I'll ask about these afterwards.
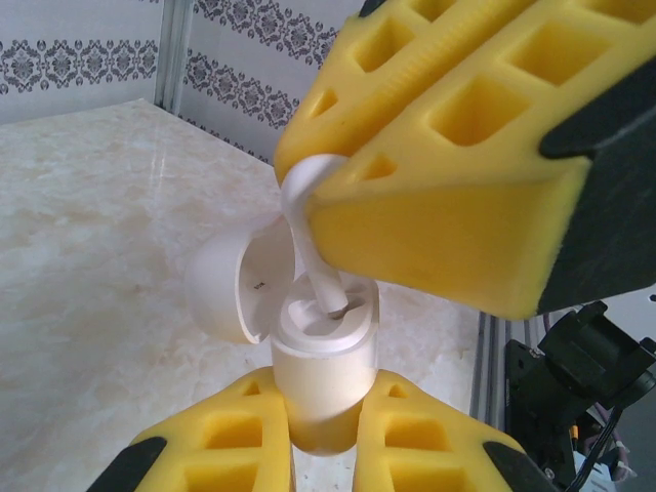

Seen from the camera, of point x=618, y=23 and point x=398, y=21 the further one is point x=398, y=21.
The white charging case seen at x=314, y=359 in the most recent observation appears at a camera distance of 7 centimetres.
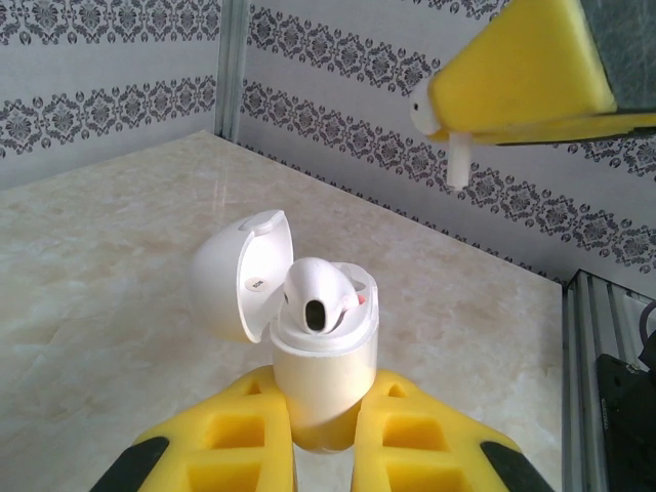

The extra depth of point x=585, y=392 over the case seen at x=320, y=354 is 37 centimetres.
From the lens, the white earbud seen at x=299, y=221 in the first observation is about 7 centimetres away.
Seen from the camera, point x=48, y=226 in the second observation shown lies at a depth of 48 centimetres.
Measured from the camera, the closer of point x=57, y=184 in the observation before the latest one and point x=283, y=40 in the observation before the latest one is point x=57, y=184 in the observation before the latest one.
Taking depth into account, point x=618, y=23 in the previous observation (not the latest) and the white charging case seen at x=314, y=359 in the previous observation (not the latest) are 6 centimetres apart.
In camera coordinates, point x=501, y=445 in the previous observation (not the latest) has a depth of 6 centimetres.
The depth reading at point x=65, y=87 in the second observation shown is 55 centimetres.
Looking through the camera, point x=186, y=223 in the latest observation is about 54 centimetres away.
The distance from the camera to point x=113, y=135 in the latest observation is 65 centimetres.
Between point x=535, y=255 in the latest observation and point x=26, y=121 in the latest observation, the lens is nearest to point x=26, y=121 in the latest observation.
